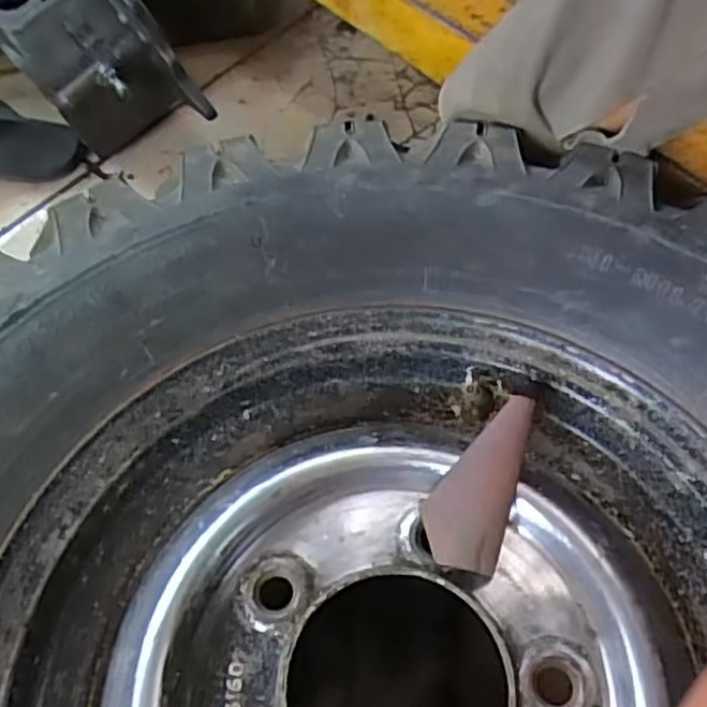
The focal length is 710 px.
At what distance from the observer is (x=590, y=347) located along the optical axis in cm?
44.3

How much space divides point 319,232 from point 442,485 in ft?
0.598

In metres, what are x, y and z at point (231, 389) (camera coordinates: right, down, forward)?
(-0.078, 0.023, 0.454)

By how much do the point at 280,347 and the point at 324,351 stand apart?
29 mm

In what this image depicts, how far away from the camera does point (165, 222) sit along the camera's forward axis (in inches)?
18.74

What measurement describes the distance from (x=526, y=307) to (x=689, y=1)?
7.53 inches

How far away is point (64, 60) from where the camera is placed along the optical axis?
693 millimetres

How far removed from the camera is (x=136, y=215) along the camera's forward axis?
0.481m

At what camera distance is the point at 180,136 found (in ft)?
2.646

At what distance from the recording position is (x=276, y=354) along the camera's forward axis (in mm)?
463

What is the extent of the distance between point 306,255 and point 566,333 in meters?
0.174

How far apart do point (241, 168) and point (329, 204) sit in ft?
0.251

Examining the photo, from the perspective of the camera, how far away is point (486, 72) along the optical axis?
1.655ft

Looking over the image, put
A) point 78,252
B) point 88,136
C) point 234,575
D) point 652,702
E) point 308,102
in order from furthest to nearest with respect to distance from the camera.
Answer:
1. point 308,102
2. point 88,136
3. point 78,252
4. point 234,575
5. point 652,702

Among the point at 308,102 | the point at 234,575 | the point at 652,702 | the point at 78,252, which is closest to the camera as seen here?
the point at 652,702

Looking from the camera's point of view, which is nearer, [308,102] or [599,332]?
[599,332]

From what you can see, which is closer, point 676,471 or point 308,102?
point 676,471

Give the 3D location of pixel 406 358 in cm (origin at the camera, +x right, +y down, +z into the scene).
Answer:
(3.5, 0.4, 47.1)

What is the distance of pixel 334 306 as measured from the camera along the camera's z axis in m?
0.468

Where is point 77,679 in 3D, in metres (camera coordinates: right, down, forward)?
(-0.153, 0.181, 0.395)

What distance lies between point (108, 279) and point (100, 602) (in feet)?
0.636

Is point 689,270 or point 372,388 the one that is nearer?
point 689,270

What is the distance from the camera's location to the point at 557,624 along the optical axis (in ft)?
1.269
